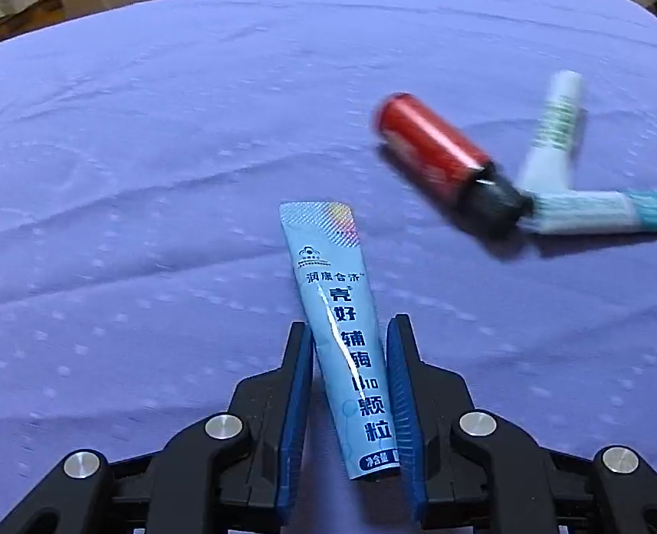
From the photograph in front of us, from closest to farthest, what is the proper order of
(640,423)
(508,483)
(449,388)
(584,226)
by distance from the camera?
(508,483) < (449,388) < (640,423) < (584,226)

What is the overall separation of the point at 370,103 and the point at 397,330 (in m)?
0.139

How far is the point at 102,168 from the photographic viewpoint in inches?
7.84

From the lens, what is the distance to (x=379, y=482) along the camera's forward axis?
11.7 cm

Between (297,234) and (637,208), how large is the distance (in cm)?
13.1

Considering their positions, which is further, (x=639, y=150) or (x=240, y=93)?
(x=240, y=93)

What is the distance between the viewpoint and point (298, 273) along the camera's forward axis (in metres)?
0.134

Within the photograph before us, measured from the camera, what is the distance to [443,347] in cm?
14.0

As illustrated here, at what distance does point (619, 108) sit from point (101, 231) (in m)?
0.261

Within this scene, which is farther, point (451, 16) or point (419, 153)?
point (451, 16)

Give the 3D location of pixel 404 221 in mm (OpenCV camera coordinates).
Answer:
(28, -16, 171)

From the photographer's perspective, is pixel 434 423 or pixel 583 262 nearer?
pixel 434 423

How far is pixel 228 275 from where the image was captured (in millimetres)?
160

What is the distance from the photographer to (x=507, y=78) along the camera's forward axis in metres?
0.226

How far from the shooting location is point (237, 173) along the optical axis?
19.0cm

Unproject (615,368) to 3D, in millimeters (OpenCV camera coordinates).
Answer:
(91, 35, 129)

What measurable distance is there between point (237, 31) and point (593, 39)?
0.242m

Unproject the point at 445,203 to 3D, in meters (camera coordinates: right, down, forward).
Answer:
(0.044, -0.024, 0.175)

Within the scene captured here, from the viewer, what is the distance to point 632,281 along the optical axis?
0.481 ft

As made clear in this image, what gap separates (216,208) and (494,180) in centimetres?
10.5

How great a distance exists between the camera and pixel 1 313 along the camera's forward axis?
0.498 ft

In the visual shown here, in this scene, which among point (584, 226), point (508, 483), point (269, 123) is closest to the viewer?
point (508, 483)

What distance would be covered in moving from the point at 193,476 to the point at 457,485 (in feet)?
0.135
